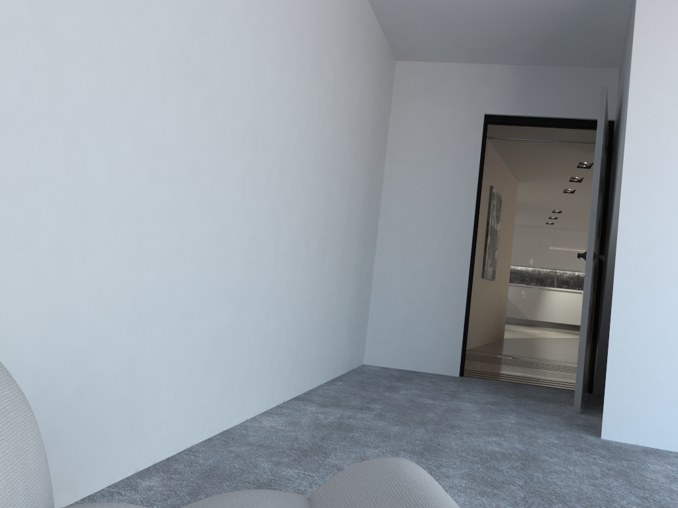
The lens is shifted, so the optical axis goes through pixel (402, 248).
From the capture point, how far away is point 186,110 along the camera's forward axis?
6.15ft

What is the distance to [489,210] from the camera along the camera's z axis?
7284 millimetres

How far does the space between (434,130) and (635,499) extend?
329 centimetres

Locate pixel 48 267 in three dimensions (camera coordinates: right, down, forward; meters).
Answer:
(-0.84, 0.05, 1.37)

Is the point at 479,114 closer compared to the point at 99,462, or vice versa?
the point at 99,462

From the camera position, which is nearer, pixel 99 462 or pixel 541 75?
pixel 99 462

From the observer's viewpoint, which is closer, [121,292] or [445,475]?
[121,292]

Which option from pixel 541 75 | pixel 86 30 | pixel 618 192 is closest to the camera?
pixel 86 30

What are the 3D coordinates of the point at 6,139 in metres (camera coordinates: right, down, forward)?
(-0.84, -0.23, 1.23)

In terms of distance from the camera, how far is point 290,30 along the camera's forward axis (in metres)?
2.64

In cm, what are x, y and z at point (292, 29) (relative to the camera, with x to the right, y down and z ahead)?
(-50, -100, 266)

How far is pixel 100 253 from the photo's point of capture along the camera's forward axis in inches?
60.8

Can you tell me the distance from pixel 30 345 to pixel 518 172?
25.8 ft

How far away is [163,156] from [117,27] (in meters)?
0.39

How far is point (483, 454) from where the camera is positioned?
2403mm

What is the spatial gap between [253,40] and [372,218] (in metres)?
2.32

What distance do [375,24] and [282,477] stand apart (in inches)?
125

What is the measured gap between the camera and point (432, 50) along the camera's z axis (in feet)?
14.9

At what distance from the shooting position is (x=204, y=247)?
2068mm

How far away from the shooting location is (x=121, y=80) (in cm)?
156

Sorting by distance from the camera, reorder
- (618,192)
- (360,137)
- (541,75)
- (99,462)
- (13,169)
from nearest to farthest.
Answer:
(13,169)
(99,462)
(618,192)
(360,137)
(541,75)

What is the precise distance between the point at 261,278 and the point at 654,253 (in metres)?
1.92

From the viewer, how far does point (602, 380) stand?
167 inches
